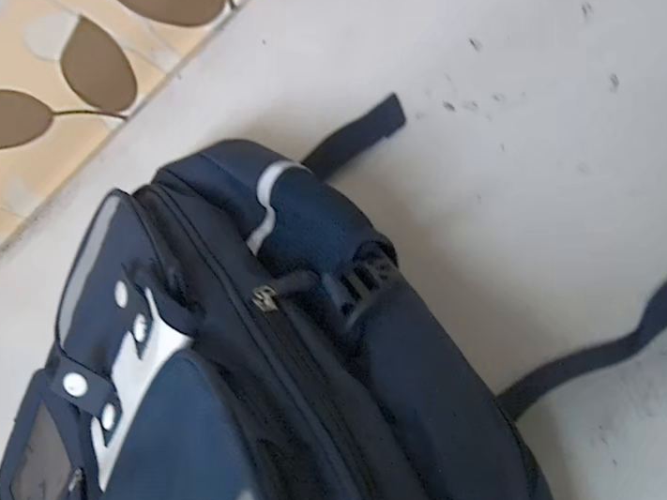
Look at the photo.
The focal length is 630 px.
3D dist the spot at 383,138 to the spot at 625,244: 16.7 cm
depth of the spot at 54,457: 39.0 cm
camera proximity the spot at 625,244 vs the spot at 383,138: the spot at 625,244
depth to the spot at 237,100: 54.0 cm
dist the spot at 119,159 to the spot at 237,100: 14.9 cm
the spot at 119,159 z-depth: 61.2 cm
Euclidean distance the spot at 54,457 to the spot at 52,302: 25.6 cm
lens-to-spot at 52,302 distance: 61.2 cm
